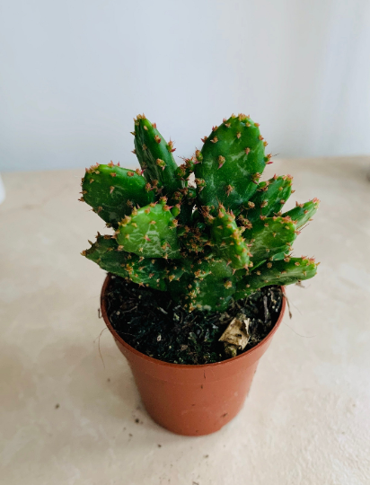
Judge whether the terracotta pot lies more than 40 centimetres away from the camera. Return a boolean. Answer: False
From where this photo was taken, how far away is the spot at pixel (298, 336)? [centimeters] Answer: That's 25.0 centimetres.
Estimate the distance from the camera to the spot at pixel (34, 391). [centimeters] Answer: Somewhere near 22.8 centimetres.
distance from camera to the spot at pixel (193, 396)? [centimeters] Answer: It's 19.0 centimetres away.
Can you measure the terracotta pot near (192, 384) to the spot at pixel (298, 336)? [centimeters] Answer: Estimated: 8.1 centimetres.
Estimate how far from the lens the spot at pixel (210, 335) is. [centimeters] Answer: Approximately 18.8 centimetres.
